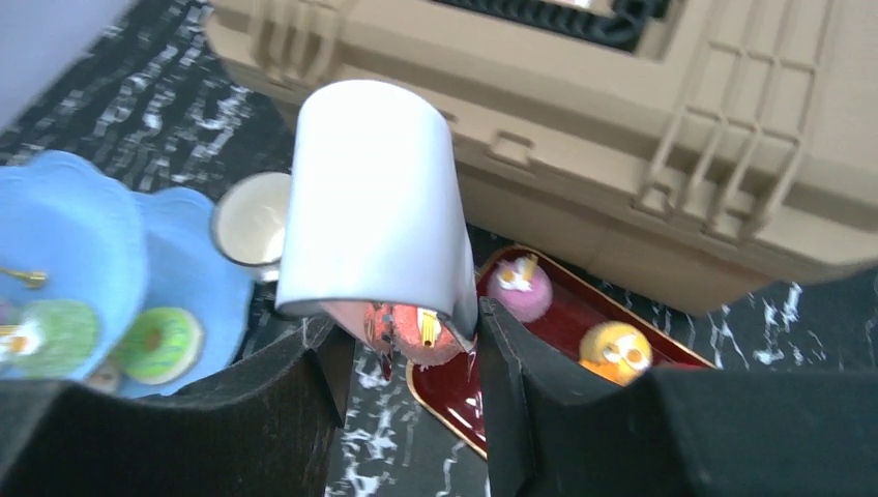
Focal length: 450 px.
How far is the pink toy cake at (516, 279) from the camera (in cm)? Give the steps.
True size ≈ 5.7 cm
Endpoints: (498, 264), (549, 306)
Apparent size = √((549 − 498)² + (306 − 264)²) = 66 px
Depth = focal length × true size / apparent size = 450 × 5.7 / 66 = 38.9 cm
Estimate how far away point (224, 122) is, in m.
0.53
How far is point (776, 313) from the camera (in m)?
0.39
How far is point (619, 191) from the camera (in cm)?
24.3
